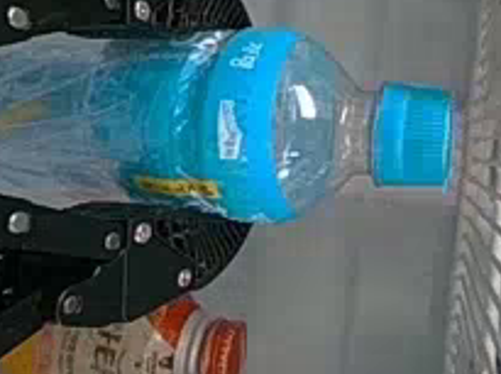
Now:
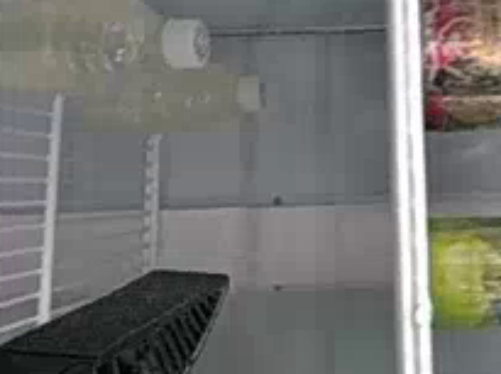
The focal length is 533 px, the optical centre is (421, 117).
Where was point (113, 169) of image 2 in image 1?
hidden
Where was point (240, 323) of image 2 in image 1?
[253, 228]
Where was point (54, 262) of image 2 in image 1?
hidden
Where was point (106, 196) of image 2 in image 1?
hidden
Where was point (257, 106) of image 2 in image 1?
out of view
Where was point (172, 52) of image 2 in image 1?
out of view
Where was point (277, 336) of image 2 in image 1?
[294, 248]
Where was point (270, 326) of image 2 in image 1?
[287, 235]
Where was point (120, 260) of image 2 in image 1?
hidden
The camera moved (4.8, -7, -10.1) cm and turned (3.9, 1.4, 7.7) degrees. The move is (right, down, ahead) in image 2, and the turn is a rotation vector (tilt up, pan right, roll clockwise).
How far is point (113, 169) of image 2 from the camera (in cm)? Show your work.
In image 1: hidden, so can't triangulate
Estimated depth ≈ 52.7 cm
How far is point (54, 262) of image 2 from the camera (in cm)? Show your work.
In image 1: hidden, so can't triangulate
Estimated depth ≈ 40.1 cm
